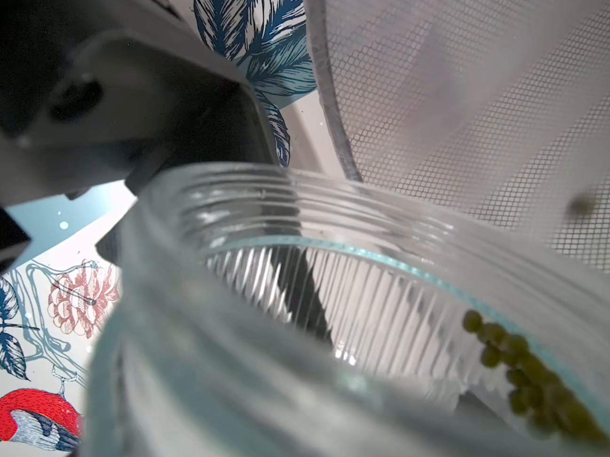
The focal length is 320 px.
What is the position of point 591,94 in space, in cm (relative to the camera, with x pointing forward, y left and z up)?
(20.8, -18.6, 8.1)

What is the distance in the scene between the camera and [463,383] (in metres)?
0.179

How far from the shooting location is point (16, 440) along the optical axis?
0.485m

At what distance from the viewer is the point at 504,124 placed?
7.96 inches

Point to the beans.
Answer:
(534, 379)

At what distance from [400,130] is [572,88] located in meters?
0.117

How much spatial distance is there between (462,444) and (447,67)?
0.171 m

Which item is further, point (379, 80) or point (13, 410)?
point (13, 410)

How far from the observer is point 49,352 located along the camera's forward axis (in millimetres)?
472

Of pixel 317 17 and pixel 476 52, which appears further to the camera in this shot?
pixel 476 52

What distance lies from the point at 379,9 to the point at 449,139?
8.9cm

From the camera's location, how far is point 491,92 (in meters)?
0.194

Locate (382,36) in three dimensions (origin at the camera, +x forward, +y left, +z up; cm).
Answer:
(15.7, -3.8, 8.9)

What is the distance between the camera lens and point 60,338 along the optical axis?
471 mm

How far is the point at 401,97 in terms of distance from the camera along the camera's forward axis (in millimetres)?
183

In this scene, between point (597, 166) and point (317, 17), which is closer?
point (317, 17)

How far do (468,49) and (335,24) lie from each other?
3.27 inches

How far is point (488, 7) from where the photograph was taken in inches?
6.53
